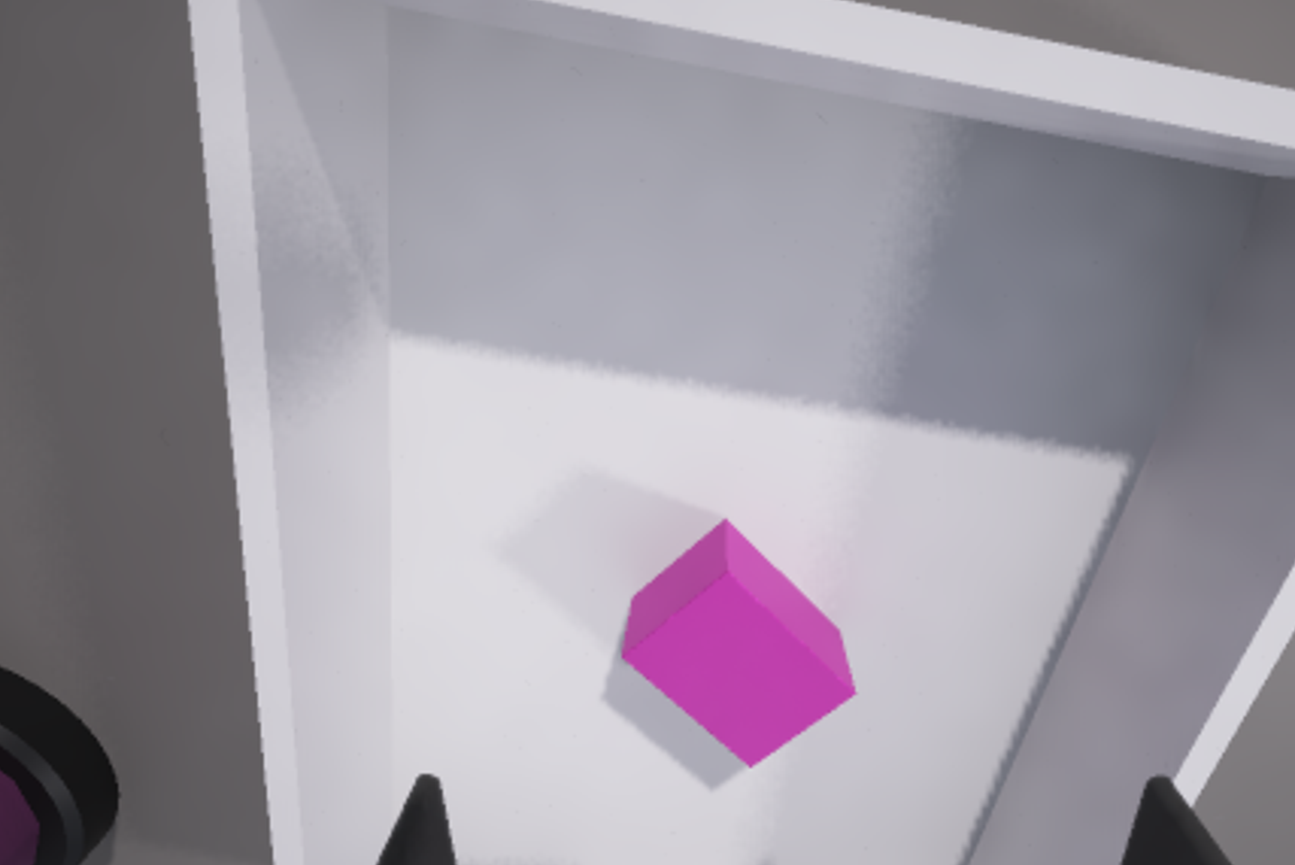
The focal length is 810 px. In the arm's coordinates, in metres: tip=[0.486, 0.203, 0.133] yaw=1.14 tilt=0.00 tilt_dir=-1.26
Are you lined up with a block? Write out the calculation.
Block: pixel (738, 644)
Spot straight below the gripper: (751, 496)
Gap right in the image ~ -0.004 m
Gap up in the image ~ -0.026 m
Image right, in the arm's axes = (cos(yaw), sin(yaw)) = (cos(1.14), sin(1.14)) = (0.418, 0.909)
Image up, in the arm's axes = (-sin(yaw), cos(yaw)) = (-0.909, 0.418)
Move = gap right * image right + gap up * image up = -0.004 * (0.418, 0.909) + (-0.026) * (-0.909, 0.418) = (0.022, -0.015) m
New position = tip + move = (0.486, 0.203) + (0.022, -0.015) = (0.508, 0.188) m
Length of the move = sqrt(0.022**2 + (-0.015)**2) = 0.027 m
Lined up (within 0.02 m)? 0.027 >= 0.02, so no
